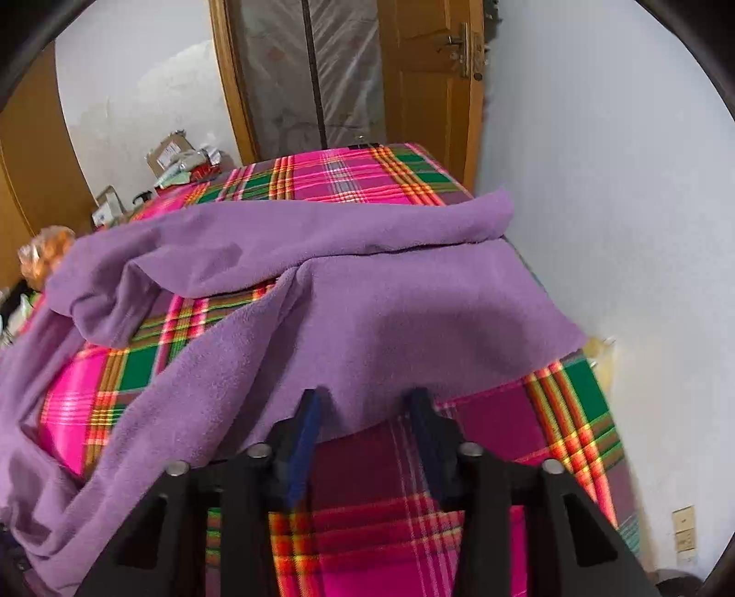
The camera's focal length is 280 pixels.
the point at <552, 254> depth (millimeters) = 764
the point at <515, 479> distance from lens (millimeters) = 67
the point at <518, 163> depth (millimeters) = 770
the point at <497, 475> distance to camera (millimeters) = 63
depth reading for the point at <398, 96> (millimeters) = 1041
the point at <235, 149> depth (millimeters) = 1088
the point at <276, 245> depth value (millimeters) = 193
